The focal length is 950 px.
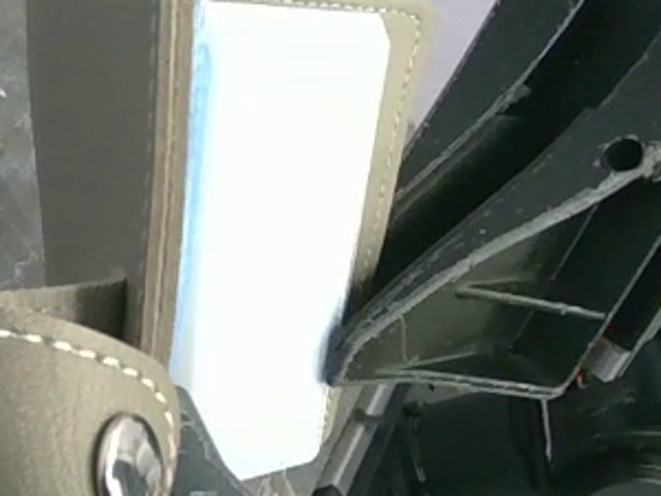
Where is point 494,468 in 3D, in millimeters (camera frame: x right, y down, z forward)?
(76, 106, 475)

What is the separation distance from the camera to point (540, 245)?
0.243 m

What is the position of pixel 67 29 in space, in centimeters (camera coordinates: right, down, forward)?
(-3.1, -2.5, 10.8)

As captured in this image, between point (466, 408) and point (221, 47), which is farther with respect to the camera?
point (466, 408)

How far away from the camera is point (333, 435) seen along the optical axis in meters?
0.466

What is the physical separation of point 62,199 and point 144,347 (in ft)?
0.079

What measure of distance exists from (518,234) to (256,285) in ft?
0.226

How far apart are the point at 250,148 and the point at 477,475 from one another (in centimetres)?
35.0

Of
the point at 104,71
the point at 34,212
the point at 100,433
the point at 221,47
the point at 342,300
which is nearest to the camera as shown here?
the point at 100,433

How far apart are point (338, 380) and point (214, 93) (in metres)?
0.078

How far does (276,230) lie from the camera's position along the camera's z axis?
0.581ft

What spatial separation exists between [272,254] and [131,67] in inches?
3.30

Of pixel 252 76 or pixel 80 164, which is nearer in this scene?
pixel 80 164

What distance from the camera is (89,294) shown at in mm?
92

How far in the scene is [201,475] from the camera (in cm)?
10.2

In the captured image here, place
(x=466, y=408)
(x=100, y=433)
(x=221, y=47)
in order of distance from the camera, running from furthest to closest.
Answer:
(x=466, y=408)
(x=221, y=47)
(x=100, y=433)

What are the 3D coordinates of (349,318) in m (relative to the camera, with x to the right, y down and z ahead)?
(0.003, 0.015, 0.207)

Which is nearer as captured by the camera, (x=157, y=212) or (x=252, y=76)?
(x=157, y=212)

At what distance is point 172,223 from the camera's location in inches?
3.75

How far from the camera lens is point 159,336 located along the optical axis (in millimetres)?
95

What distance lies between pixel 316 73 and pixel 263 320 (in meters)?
0.049

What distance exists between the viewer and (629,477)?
0.425m

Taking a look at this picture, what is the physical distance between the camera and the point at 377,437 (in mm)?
491
